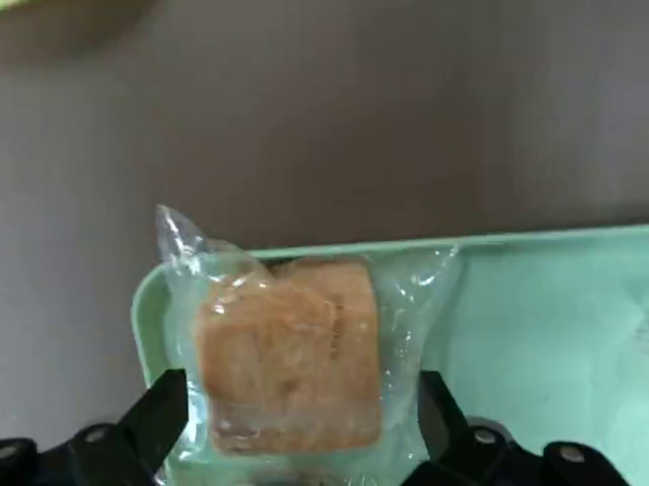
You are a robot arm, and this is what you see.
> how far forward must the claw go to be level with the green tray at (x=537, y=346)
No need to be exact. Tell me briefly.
5 centimeters or so.
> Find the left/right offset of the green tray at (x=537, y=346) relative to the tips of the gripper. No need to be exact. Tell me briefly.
Something like 12 centimeters to the right.
